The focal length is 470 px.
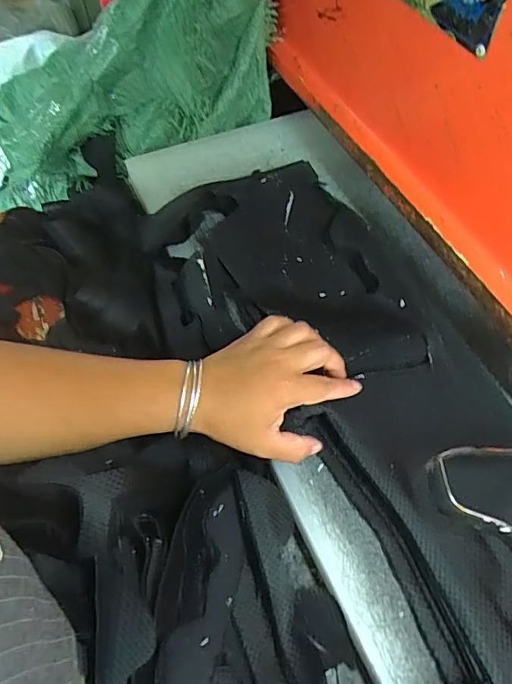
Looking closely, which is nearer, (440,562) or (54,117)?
(440,562)

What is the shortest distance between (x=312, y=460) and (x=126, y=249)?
0.31 m

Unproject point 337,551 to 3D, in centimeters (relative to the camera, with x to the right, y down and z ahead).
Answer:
(7.0, 17.9, 40.1)

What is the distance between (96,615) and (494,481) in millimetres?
340

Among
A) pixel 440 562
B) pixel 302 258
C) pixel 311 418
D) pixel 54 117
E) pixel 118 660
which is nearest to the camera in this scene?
pixel 118 660

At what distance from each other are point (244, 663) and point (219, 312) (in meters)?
0.32

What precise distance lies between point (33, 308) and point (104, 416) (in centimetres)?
23.7

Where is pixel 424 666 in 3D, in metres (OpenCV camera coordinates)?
(0.130, 0.250, 0.358)

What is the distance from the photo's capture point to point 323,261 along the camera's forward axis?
20.86 inches

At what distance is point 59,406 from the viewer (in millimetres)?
347

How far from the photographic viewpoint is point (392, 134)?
54.6 cm

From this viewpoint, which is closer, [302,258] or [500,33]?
[500,33]

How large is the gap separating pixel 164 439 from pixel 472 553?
0.28m

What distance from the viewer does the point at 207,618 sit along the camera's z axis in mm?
375

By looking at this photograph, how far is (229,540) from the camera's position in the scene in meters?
0.41

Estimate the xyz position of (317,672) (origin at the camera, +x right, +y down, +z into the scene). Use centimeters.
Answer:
(5.0, 26.8, 37.9)

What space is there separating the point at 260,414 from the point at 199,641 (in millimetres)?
179

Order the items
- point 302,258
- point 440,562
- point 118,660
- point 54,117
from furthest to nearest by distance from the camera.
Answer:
point 54,117 → point 302,258 → point 440,562 → point 118,660

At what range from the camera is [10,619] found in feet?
0.79

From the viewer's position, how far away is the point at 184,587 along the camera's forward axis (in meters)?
0.37

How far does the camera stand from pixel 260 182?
580 millimetres

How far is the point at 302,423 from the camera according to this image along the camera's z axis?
0.45 m

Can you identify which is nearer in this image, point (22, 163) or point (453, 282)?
point (453, 282)
